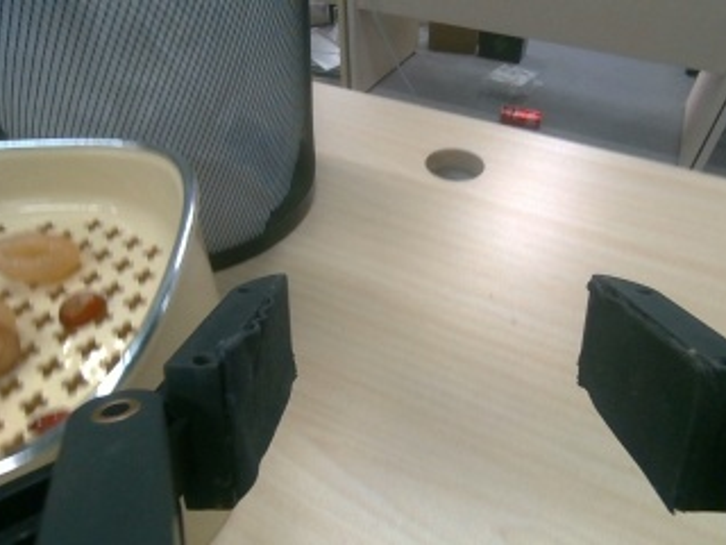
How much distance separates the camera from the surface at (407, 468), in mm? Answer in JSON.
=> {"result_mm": 234}
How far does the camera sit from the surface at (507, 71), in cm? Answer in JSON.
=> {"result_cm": 198.9}
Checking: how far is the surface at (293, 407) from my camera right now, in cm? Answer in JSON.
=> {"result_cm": 25.9}
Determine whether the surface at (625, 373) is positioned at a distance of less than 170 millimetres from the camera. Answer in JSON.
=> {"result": true}
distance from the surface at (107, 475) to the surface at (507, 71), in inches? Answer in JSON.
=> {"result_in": 86.7}
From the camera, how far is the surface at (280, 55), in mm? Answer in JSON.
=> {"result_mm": 280}
